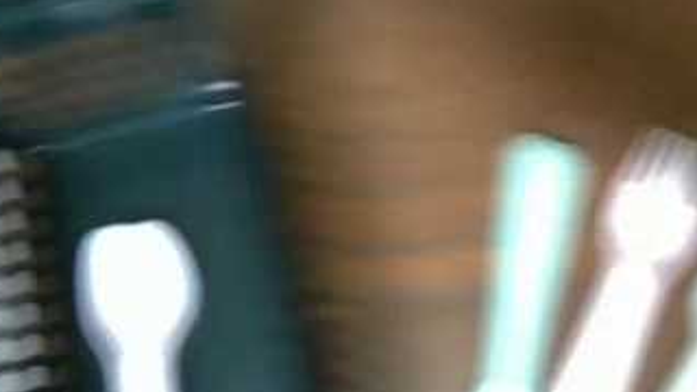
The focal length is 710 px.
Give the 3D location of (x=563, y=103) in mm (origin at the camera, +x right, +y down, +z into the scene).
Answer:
(90, -39, 290)

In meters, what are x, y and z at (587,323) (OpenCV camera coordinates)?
(0.097, 0.052, 0.274)

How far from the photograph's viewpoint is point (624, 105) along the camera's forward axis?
284 mm

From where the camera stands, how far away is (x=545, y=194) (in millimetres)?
284

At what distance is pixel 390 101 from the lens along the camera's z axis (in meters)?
0.306

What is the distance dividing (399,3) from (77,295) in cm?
18.6

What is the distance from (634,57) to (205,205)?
19.2 cm

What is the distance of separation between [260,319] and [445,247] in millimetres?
82

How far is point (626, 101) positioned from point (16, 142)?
9.95 inches

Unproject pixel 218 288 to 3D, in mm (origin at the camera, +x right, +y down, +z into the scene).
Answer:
(-53, 39, 305)

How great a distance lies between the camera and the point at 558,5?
0.971ft

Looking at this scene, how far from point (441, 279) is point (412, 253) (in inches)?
0.64

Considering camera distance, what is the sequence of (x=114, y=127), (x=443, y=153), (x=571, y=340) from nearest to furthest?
(x=571, y=340) < (x=443, y=153) < (x=114, y=127)

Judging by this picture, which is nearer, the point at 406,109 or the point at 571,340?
the point at 571,340

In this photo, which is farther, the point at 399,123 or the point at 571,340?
the point at 399,123

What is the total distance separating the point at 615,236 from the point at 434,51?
10.9 cm

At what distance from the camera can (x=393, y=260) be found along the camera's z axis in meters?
0.295

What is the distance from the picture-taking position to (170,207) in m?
0.315

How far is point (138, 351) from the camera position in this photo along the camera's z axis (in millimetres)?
302

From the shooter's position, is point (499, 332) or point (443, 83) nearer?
point (499, 332)

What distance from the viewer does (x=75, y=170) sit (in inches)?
12.84

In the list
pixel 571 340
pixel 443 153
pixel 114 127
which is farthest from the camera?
pixel 114 127

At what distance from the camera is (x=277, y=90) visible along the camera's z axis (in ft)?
1.041
